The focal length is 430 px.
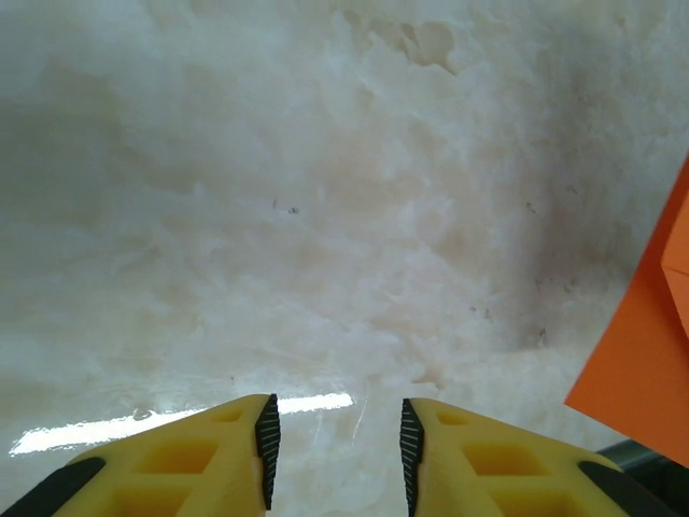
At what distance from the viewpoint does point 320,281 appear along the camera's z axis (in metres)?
0.209

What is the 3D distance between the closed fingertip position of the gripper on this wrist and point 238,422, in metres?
0.026

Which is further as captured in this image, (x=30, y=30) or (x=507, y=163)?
(x=507, y=163)

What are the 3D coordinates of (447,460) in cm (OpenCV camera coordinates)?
(1.7, 3.1, 6.5)

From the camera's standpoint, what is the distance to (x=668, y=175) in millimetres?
401

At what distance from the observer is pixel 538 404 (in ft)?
1.022

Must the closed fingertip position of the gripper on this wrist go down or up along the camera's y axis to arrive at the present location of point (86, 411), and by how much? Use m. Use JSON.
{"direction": "down", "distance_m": 0.023}

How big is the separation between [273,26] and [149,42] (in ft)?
0.183

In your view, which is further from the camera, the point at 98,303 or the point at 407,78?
the point at 407,78

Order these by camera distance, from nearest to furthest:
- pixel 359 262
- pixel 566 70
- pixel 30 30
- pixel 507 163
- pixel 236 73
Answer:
pixel 30 30
pixel 236 73
pixel 359 262
pixel 507 163
pixel 566 70

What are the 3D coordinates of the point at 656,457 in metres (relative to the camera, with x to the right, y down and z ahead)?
(0.308, 0.188, 0.404)

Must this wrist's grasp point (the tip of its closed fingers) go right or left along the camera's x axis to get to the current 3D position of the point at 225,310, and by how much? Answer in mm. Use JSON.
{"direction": "left", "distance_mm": 50}

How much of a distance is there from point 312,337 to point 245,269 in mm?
48

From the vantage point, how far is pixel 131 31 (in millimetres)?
161

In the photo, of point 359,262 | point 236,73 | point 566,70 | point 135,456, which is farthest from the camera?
point 566,70

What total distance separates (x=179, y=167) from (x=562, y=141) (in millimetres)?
272

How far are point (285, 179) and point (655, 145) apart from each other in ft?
1.225

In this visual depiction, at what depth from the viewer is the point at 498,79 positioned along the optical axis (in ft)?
0.883

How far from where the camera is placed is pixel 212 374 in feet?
0.604

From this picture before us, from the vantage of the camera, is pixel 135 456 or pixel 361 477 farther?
pixel 361 477

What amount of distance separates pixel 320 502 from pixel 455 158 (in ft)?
0.673

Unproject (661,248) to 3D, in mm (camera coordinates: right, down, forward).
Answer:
(163, -7, 211)

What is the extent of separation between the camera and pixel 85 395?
0.159m

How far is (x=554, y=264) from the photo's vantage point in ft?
1.023

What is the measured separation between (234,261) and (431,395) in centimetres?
14.6

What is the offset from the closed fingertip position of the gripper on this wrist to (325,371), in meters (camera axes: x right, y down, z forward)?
(-0.007, 0.021, 0.120)

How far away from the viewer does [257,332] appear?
0.636ft
